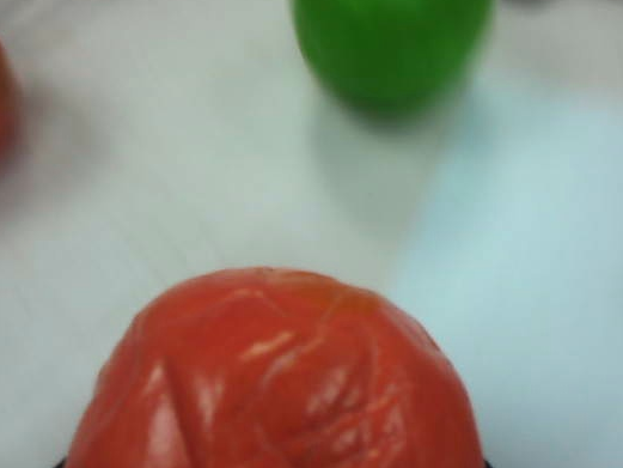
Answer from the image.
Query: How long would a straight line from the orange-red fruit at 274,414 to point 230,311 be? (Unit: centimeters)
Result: 1.8
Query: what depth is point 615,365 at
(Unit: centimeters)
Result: 17.5
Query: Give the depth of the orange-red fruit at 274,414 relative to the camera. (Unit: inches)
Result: 3.0
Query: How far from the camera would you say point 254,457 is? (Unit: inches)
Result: 2.9
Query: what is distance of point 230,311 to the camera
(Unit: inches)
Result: 3.4
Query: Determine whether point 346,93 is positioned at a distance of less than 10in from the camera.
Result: Yes.
